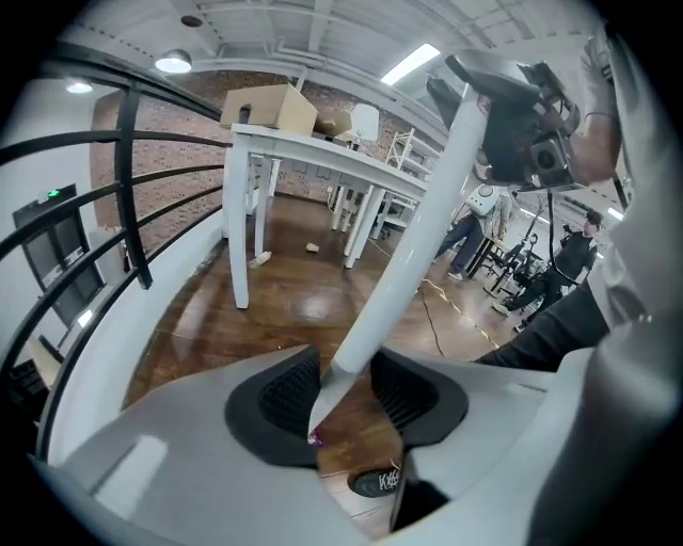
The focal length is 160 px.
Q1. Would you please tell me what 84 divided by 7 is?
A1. 12

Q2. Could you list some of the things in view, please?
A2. Gripper, white pole, table, cardboard box, lamp, black railing, people

Q3. Does the small scrap at (313, 246) appear deeper in the image than the spot at (329, 352)?
A3. yes

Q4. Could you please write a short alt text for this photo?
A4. A fisheye view from a gripper with black ridged pads in a workshop-like room with a wooden floor and people in the background.

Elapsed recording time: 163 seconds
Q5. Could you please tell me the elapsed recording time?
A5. 163 seconds

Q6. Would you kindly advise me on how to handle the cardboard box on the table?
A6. Support it from underneath with both hands and lift it gently, in case there is something inside.

